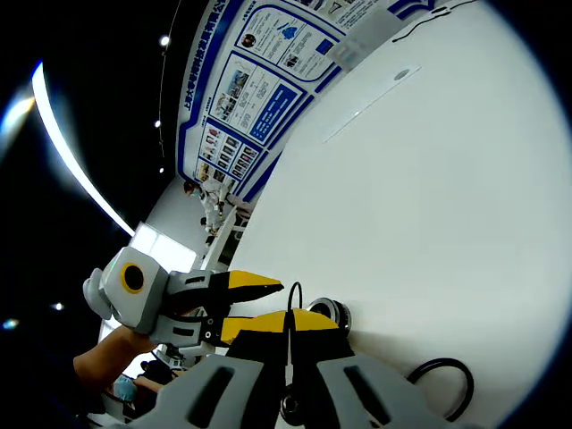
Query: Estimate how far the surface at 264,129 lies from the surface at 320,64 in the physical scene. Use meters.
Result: 1.21 m
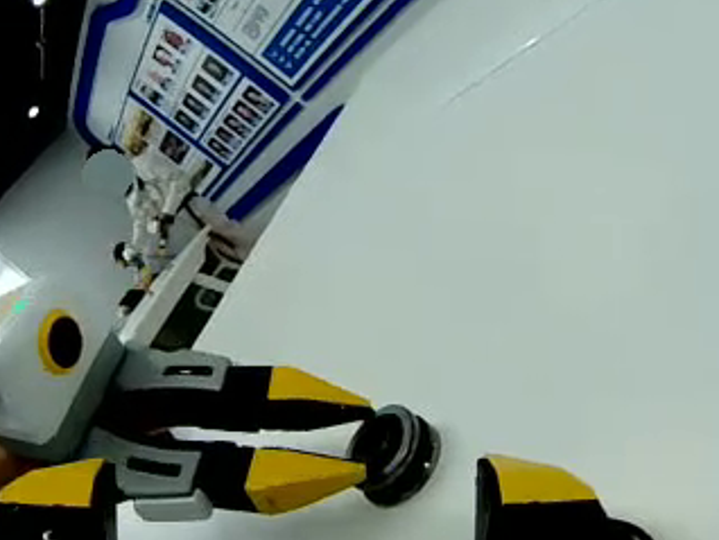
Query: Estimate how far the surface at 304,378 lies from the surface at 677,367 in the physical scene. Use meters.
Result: 0.16 m
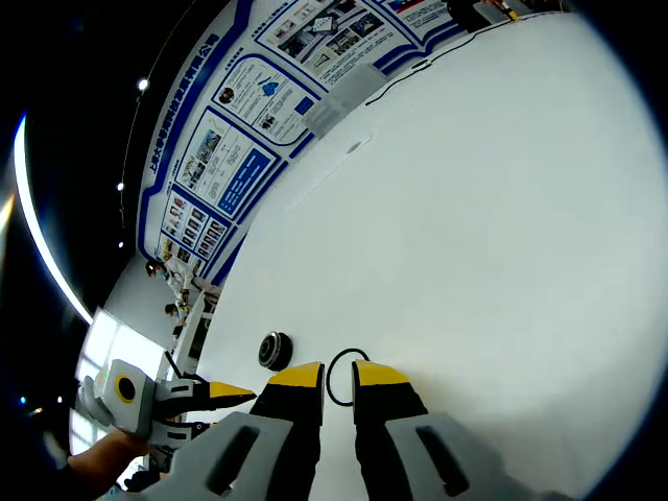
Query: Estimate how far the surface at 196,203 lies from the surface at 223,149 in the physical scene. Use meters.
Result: 0.90 m
